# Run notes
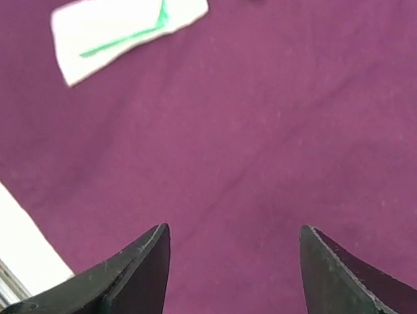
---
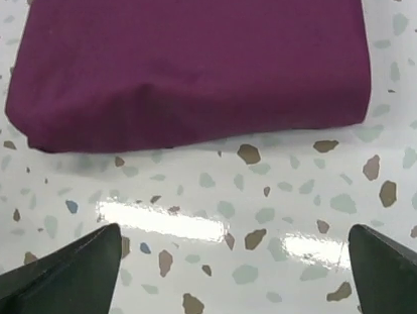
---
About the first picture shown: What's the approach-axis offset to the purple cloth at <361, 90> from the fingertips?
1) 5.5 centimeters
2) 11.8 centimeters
2)
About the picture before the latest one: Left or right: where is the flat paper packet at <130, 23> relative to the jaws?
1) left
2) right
1)
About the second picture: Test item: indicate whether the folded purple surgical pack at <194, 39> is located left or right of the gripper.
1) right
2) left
2)
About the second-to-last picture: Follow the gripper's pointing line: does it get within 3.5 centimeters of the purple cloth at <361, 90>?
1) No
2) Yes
1)
